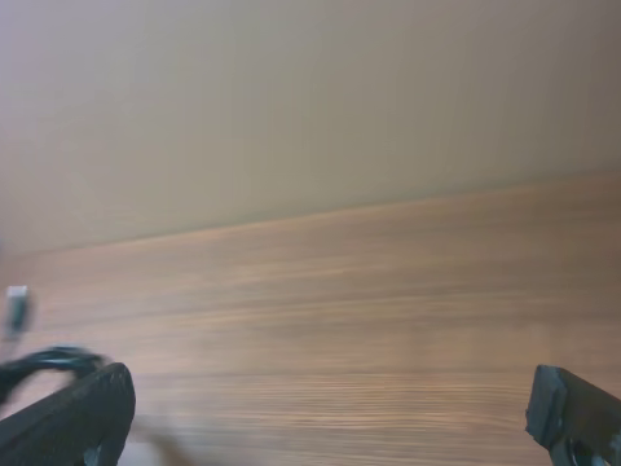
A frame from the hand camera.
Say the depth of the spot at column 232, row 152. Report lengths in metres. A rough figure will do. Its depth is about 0.66 m.
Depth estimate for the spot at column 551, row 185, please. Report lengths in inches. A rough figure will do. 21 in or so.
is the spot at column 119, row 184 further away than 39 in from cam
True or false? False
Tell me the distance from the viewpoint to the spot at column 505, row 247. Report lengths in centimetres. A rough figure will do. That's 45 cm.
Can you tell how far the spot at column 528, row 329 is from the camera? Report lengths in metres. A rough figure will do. Somewhere near 0.33 m.
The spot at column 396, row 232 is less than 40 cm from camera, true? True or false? False
